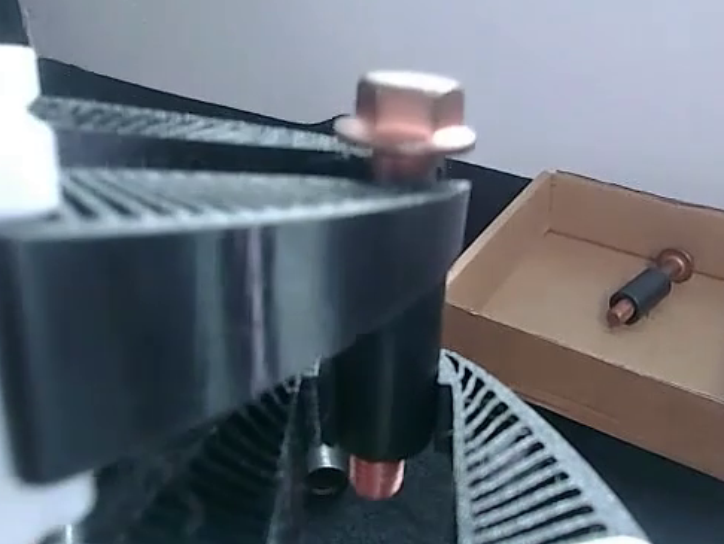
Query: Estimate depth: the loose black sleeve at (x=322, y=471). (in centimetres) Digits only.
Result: 27.0
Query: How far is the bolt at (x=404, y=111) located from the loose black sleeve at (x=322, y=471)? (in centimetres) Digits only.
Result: 20.7
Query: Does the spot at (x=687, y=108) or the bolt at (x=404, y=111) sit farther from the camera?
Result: spot at (x=687, y=108)
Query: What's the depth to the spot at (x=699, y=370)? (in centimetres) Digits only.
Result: 31.1
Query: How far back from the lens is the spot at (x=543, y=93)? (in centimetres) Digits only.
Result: 45.1
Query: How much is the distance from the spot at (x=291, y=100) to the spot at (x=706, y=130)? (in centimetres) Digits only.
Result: 32.0
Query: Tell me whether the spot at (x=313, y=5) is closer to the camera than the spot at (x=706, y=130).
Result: no
